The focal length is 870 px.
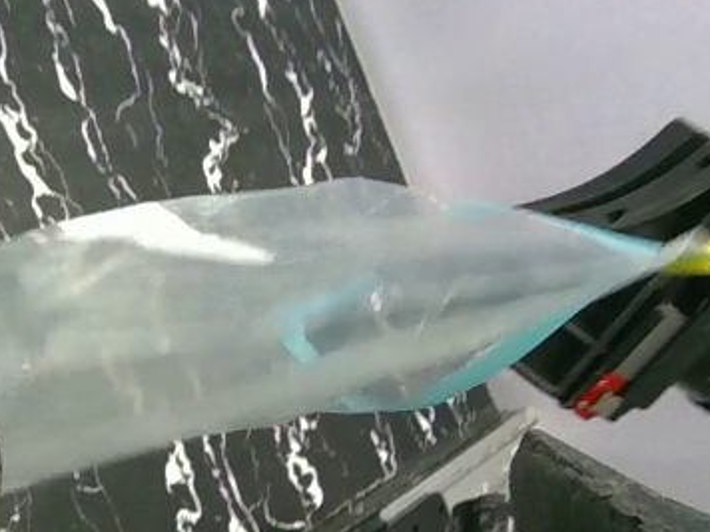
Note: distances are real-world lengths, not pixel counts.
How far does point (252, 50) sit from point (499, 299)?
1.558 ft

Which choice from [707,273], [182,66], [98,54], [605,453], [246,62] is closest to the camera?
[707,273]

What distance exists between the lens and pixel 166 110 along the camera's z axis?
2.024 ft

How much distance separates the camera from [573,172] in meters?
0.786

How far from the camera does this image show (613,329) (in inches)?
11.88

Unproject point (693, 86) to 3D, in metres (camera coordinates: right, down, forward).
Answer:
(0.264, -0.140, 0.725)

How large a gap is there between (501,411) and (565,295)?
0.568 m

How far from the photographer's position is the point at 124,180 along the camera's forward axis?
56.5 cm

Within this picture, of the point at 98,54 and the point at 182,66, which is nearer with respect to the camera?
the point at 98,54

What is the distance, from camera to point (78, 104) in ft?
1.828

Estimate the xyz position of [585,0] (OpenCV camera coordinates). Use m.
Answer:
(0.188, -0.218, 0.758)

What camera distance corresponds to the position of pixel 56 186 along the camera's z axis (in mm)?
523

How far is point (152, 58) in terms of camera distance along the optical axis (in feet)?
2.041

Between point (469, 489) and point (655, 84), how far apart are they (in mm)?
370

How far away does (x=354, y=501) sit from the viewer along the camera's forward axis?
0.638 m

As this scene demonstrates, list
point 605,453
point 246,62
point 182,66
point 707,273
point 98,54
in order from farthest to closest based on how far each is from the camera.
point 605,453 → point 246,62 → point 182,66 → point 98,54 → point 707,273

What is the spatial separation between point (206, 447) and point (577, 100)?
44.7 centimetres

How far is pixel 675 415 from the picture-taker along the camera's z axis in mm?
785

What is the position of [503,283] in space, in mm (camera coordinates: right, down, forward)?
(49, 7, 296)

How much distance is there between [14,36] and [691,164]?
414 millimetres

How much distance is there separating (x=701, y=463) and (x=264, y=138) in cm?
47.2
